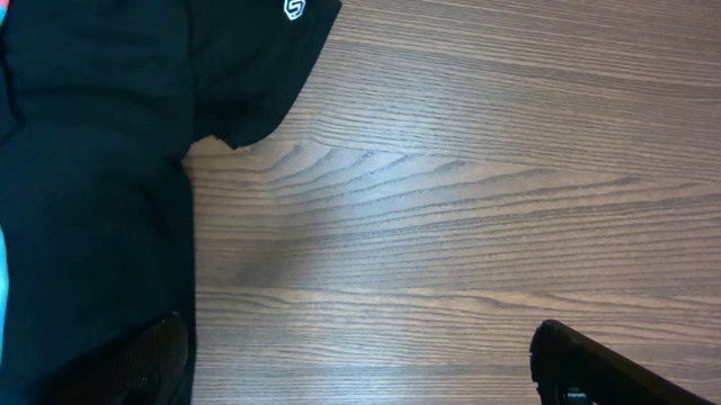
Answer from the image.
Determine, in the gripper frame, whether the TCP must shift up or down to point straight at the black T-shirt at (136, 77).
The gripper should go up.
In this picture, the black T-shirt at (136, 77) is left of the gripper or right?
That's left.
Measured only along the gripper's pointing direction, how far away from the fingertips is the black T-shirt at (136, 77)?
About 198 mm.
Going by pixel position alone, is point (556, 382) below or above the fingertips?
In the frame, point (556, 382) is below the fingertips.
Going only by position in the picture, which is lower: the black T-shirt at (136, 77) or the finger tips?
In the picture, the finger tips appear lower than the black T-shirt at (136, 77).
